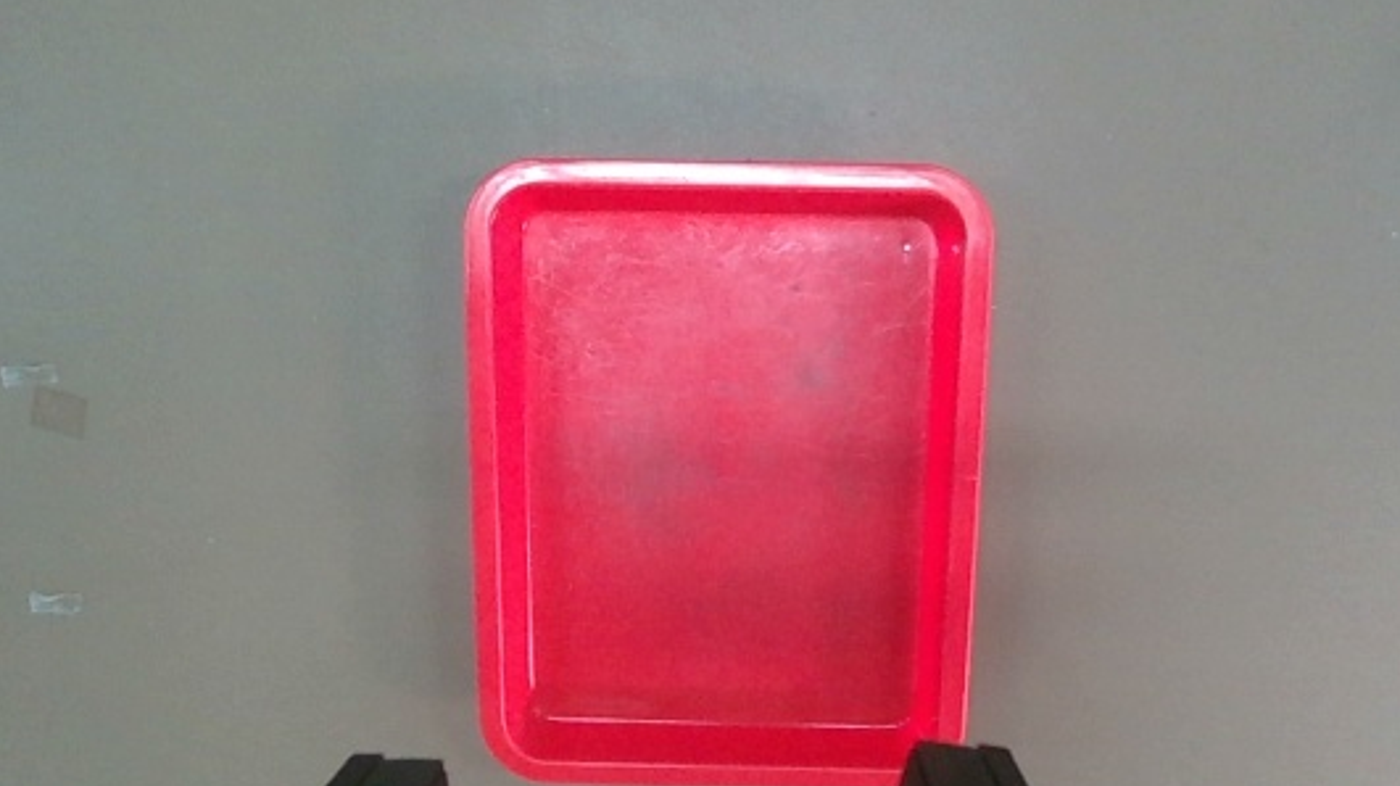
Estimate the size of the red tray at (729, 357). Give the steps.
Real size ≈ 32.9 cm
Opposite edges: (722, 783), (729, 166)
Apparent size = √((729 − 722)² + (783 − 166)²) = 617 px
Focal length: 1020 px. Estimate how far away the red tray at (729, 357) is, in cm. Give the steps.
Depth = focal length × real size / apparent size = 1020 × 32.9 / 617 = 54.4 cm
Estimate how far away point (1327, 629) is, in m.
0.57
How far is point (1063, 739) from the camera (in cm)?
58.2
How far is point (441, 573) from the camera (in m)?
0.57
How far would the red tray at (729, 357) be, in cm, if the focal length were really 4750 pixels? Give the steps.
Depth = focal length × real size / apparent size = 4750 × 32.9 / 617 = 253.3 cm
